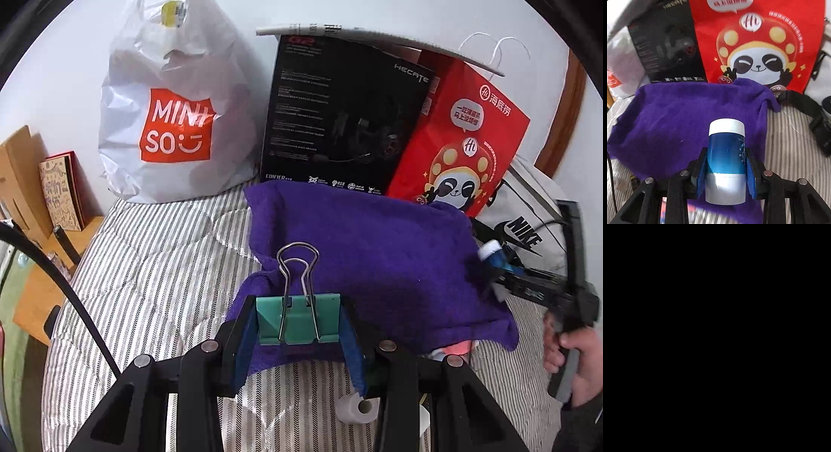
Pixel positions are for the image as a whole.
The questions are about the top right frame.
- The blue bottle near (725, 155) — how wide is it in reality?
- 3.4 centimeters
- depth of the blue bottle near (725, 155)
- 9.5 centimeters
